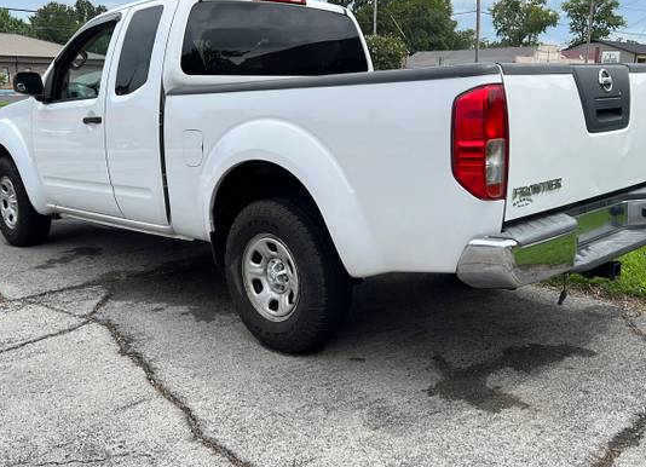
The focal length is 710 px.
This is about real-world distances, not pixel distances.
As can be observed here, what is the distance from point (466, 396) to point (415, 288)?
182cm

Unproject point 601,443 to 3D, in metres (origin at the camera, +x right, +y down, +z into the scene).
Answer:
(1.14, 0.86, 2.88)

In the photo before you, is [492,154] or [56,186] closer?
[492,154]

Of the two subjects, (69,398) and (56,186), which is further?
(56,186)

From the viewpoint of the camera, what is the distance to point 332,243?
361 cm

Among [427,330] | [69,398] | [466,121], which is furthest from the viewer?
[427,330]

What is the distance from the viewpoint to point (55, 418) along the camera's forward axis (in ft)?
10.6

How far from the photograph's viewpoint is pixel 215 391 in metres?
3.46

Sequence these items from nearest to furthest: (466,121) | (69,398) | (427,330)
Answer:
(466,121)
(69,398)
(427,330)

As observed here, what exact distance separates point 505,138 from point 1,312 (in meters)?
3.48

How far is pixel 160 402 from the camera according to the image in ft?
11.0

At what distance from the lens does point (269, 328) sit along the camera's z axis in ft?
12.7

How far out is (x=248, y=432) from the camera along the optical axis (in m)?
3.04

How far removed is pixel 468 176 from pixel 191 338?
2.04 meters

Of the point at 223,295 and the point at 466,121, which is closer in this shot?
the point at 466,121

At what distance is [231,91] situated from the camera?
3848 millimetres

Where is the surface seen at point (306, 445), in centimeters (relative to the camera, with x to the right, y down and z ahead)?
(-7, 88, 293)

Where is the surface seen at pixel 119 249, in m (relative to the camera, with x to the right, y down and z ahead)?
(-1.84, 0.15, 6.44)

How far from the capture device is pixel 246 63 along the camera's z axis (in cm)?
478

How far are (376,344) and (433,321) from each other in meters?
0.53

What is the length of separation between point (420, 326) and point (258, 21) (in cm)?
231

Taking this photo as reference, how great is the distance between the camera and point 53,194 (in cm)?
567

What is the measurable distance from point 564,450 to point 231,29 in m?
3.29
